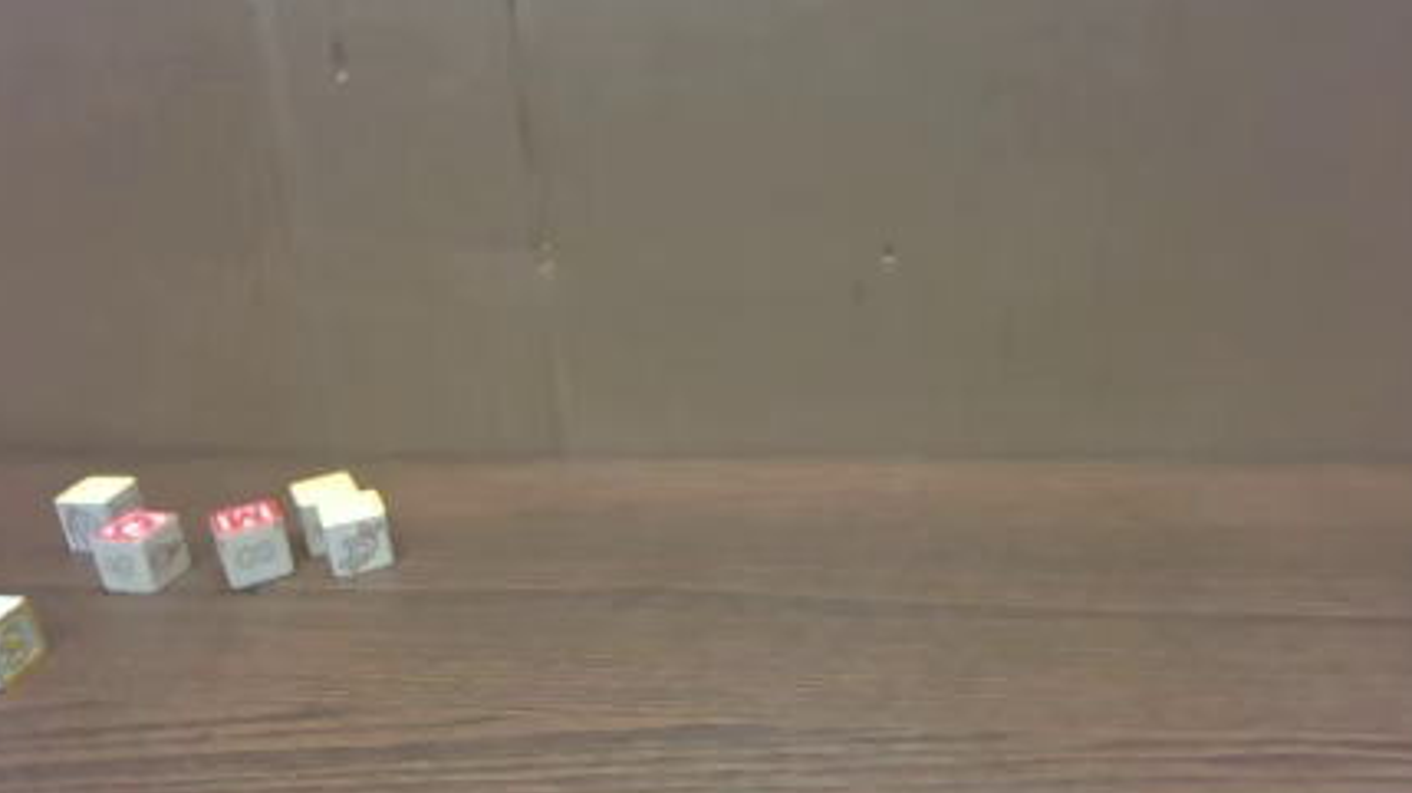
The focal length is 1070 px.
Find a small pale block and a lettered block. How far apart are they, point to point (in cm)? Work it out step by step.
Small pale block: pixel (143, 554), depth ≈ 51.5 cm
Lettered block: pixel (100, 498), depth ≈ 55.1 cm
Offset in the image plane ≈ 5.0 cm
Depth offset = 55.1 − 51.5 = 3.6 cm
Distance = √(offset in the image plane² + depth offset²) = √(5.0² + 3.6²) = 6.2 cm
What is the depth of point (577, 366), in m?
0.628
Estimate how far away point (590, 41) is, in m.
0.549
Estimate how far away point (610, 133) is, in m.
0.569
